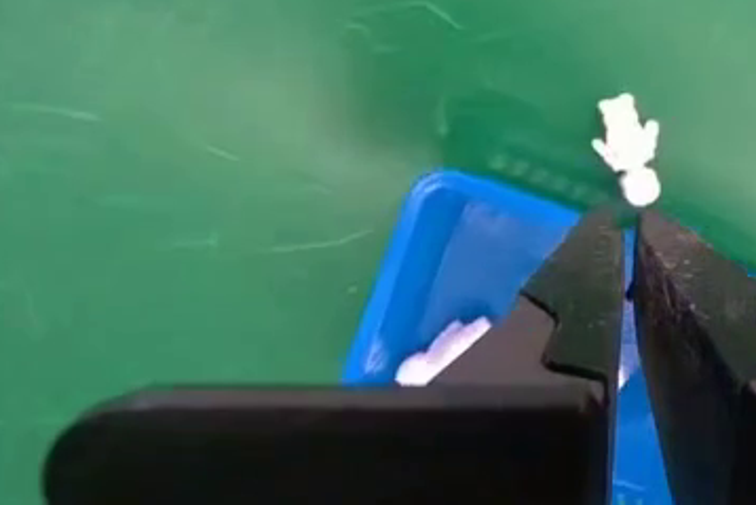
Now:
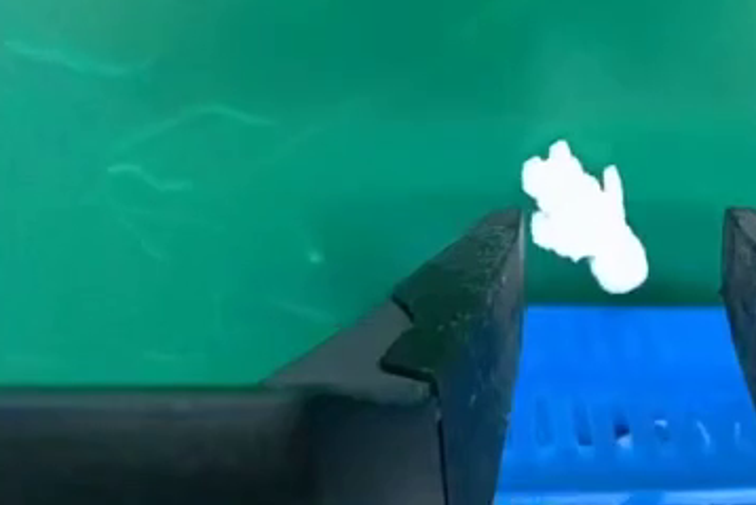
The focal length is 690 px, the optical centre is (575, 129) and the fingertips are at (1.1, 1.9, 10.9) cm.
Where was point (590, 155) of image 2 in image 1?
[643, 108]
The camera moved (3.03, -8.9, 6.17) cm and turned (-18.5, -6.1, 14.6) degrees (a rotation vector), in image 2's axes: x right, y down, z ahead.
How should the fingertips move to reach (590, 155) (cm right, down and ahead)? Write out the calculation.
Same point in image 1: (643, 108)
Lens distortion: small
With the camera's turn undone = (643, 108) rotated by (18.5, 6.1, -14.6) degrees = (687, -154)
Parallax in y = -154 - 155 = -309 px
Pixels from centre = -154 - 129 = -283 px
Depth = (focal length * move down - pixels from centre * move ahead) / parallax = (690 * (-8.9) - (-283) * 6.17) / (-309) = (-6141 - (-1746.11)) / (-309) = -4394.89 / (-309) = 14.2 cm
Right of the camera = (x - centre x) * depth / focal length = (590 - 575) * 14.2 / 690 = 0.3 cm
Down from the camera = (y - centre y) * depth / focal length = (155 - 129) * 14.2 / 690 = 0.5 cm
Offset = (right, down, depth) - fingertips = (0.3, 0.5, 14.2) - (1.1, 1.9, 10.9) = (-0.8, -1.4, 3.3) cm
Would the fingertips close on that exact spot? no
